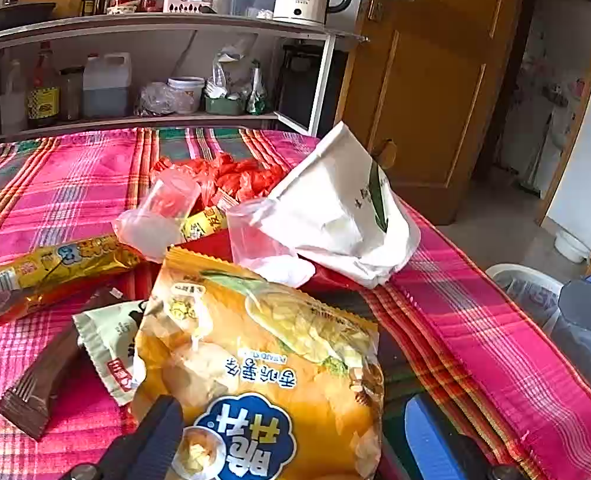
**Question:** Please tell me whether the gold snack wrapper at (x=43, y=275) or the red label at (x=120, y=370) is farther from the camera. Tell me briefly.
**Answer:** That's the gold snack wrapper.

**Question:** Please tell me whether the red plastic bag at (x=233, y=171) or the brown bar wrapper at (x=43, y=376) is farther from the camera. Tell me briefly.
**Answer:** That's the red plastic bag.

**Question:** Please tell me whether the yellow chip bag at (x=262, y=410) or the spot at pixel (x=69, y=294) is farther from the camera. Tell me briefly.
**Answer:** That's the spot at pixel (x=69, y=294).

**Question:** Please tell me whether the spot at pixel (x=527, y=169) or the spot at pixel (x=19, y=315) is farther from the camera. Tell me briefly.
**Answer:** That's the spot at pixel (x=527, y=169).

